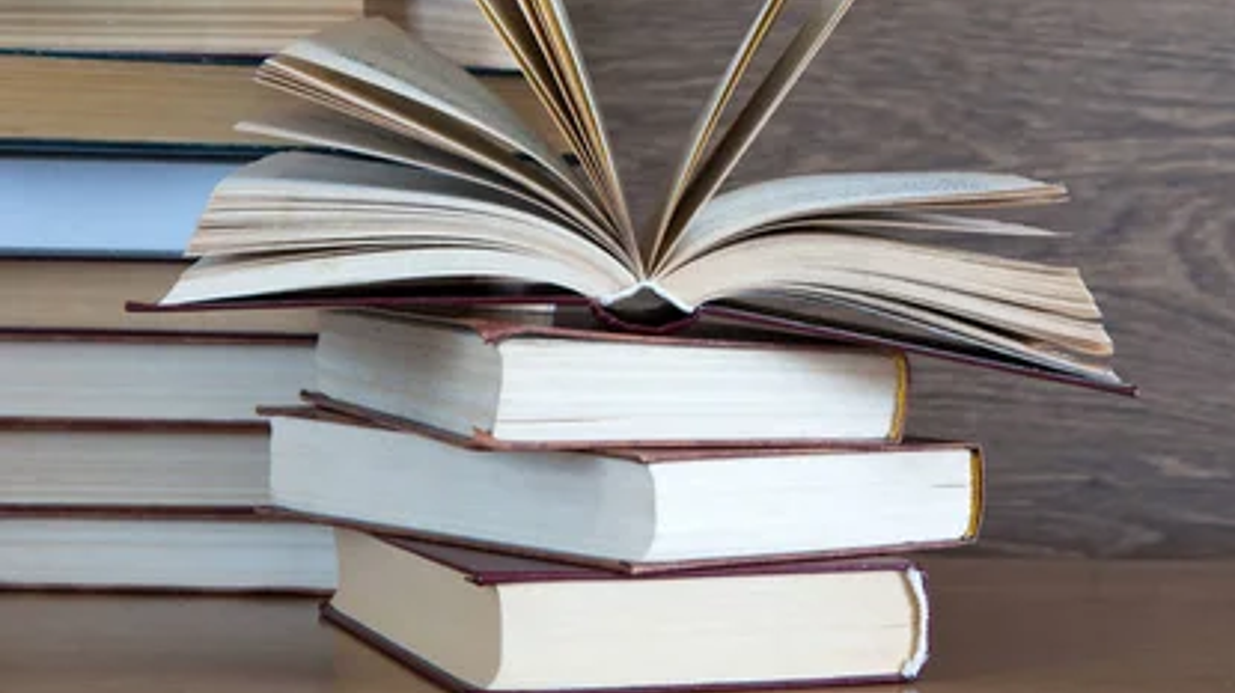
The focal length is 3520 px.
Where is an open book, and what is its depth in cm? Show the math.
Position in the image: (563, 197)
Opposite edges: (242, 126), (1090, 295)
Span in the image = √((1090 - 242)² + (295 - 126)²) = 865 px
True span ≈ 24.8 cm
Distance from the camera = focal length · true span / span in the image = 3520 · 24.8 / 865 = 100.9 cm
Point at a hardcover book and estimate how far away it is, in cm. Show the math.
Position in the image: (629, 492)
Opposite edges: (272, 480), (980, 510)
Span in the image = √((980 - 272)² + (510 - 480)²) = 709 px
True span ≈ 20.2 cm
Distance from the camera = focal length · true span / span in the image = 3520 · 20.2 / 709 = 100.3 cm
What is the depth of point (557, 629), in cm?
97.6
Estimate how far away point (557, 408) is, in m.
0.977
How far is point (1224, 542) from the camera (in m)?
1.319
